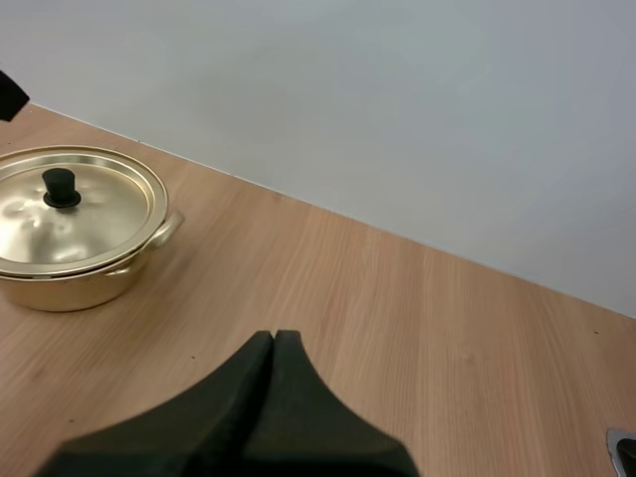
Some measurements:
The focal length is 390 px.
In this image, the depth of point <30, 281> is roughly 28.1 cm.
In this image, the depth of point <139, 76> is roughly 47.3 cm.
Point <600, 334> appears at a camera distance of 48.7 cm.
The picture puts point <484, 284> at a depth of 50.0 cm.
Point <19, 391> is at a depth of 28.2 cm.
distance from point <66, 283> to point <177, 334> is roughly 9.8 cm
